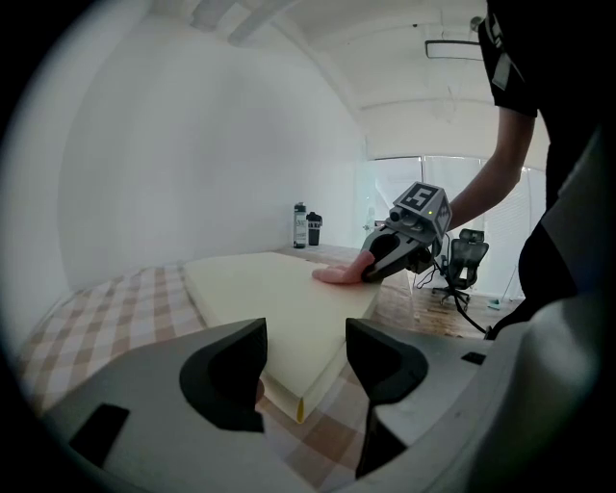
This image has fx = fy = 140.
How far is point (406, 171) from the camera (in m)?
2.169
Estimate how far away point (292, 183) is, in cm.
84.2
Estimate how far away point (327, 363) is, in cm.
8.0
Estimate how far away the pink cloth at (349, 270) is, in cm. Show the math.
Physical span ≈ 8.2 cm
Edges: (323, 281), (374, 261)
Span in pixels = √((374 - 323)² + (281 - 261)²) = 55 px
Distance = focal length · physical span / span in pixels = 140 · 8.2 / 55 = 20.9 cm
